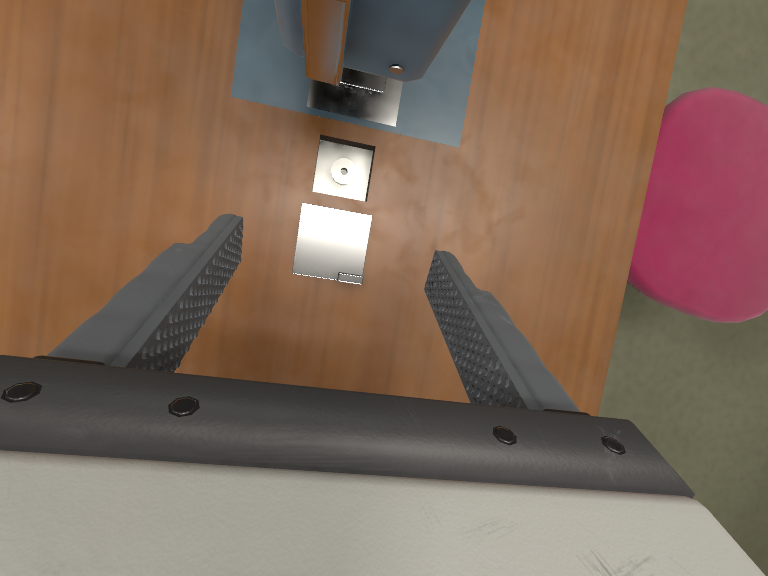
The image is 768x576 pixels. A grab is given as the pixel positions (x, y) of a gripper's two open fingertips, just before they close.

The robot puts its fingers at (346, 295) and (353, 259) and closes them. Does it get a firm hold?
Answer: Yes

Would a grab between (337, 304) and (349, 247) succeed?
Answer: Yes

